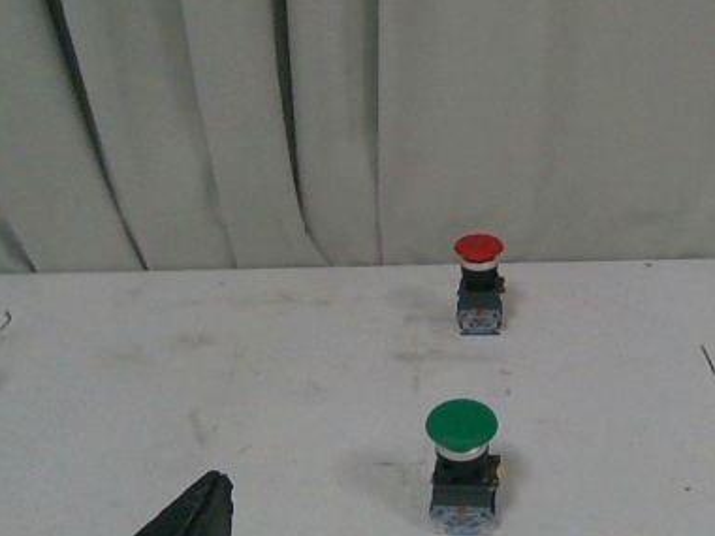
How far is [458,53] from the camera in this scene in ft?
1.91

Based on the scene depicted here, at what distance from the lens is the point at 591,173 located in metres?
0.63

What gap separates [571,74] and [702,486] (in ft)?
1.07

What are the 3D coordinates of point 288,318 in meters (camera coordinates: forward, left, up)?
(0.648, 0.057, -0.044)

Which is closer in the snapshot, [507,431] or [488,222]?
[507,431]

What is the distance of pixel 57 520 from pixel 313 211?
0.33 metres

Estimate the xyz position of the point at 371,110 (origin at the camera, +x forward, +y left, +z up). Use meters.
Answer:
(0.626, -0.013, 0.129)

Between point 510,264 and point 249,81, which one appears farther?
point 510,264

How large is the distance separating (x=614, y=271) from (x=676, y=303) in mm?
71

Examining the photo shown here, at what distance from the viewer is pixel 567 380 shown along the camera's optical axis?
1.737ft

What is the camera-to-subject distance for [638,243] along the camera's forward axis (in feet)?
2.18

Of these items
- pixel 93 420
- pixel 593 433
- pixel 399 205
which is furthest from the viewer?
pixel 399 205

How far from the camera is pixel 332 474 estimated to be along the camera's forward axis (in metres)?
0.47

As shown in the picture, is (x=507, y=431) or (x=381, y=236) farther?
(x=381, y=236)

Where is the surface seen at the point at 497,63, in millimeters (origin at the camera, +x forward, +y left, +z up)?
(582, -110, 160)

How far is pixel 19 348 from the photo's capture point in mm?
649

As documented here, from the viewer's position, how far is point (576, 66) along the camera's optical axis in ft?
1.89

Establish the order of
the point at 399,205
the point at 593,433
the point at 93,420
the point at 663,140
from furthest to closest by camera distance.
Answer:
the point at 399,205 > the point at 663,140 > the point at 93,420 > the point at 593,433

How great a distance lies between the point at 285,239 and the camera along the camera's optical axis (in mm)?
701

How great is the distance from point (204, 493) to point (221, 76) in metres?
0.55

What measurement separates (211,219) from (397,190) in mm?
172

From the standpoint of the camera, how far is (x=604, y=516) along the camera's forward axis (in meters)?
0.41

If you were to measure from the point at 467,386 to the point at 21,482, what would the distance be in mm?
302
